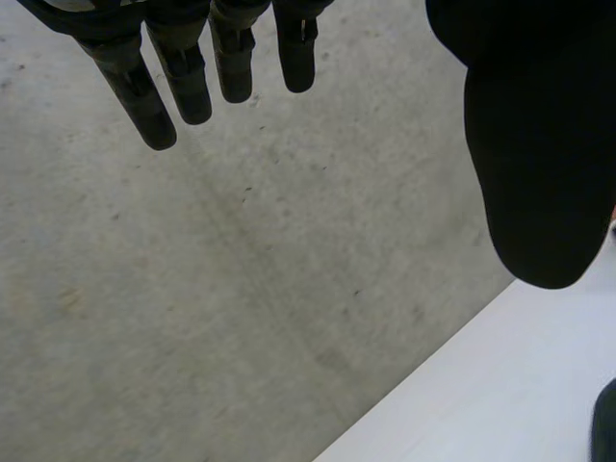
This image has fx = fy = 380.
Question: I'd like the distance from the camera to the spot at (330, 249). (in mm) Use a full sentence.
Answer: The spot at (330, 249) has a depth from the camera of 676 millimetres.

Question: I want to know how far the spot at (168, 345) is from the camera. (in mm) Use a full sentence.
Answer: From where the picture was taken, the spot at (168, 345) is about 573 millimetres away.

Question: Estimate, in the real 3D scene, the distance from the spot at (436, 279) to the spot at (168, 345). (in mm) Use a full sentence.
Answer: The spot at (436, 279) and the spot at (168, 345) sit about 482 millimetres from each other.

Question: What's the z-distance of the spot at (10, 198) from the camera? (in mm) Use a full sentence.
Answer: The estimated depth of the spot at (10, 198) from the camera is 568 millimetres.

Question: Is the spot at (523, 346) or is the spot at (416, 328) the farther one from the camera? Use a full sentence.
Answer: Comparing the spot at (416, 328) and the spot at (523, 346), the more distant object is the spot at (416, 328).

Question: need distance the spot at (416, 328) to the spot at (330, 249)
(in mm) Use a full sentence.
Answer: The direct distance between the spot at (416, 328) and the spot at (330, 249) works out to 210 millimetres.

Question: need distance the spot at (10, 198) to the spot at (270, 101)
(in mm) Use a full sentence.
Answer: Taking depth into account, the spot at (10, 198) and the spot at (270, 101) are 456 millimetres apart.

